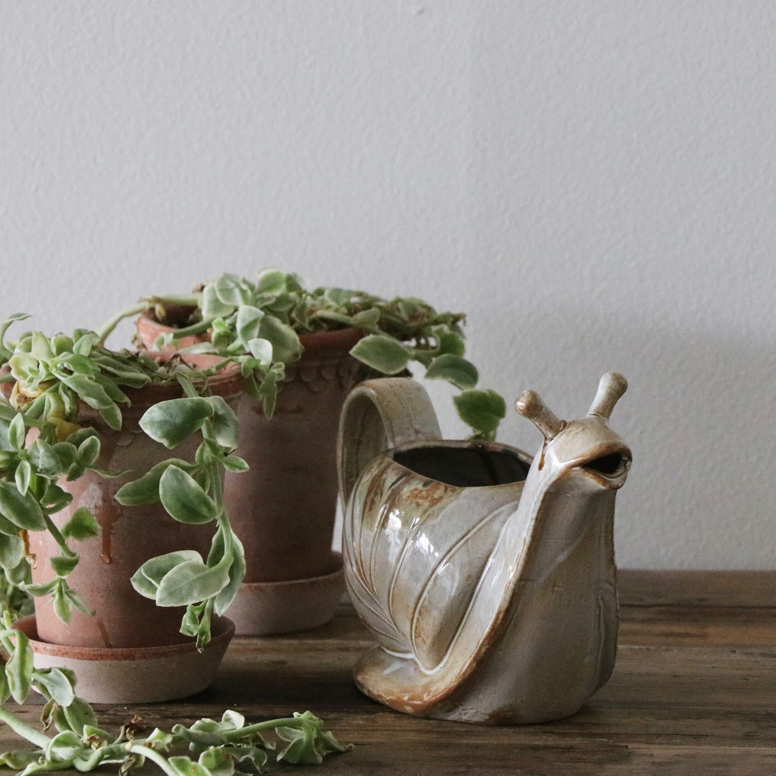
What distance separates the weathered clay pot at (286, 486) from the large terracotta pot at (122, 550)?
Around 14.8 centimeters
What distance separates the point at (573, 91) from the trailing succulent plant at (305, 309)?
Around 25.6 centimeters
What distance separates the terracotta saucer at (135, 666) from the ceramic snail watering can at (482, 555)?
Around 18.0 centimeters
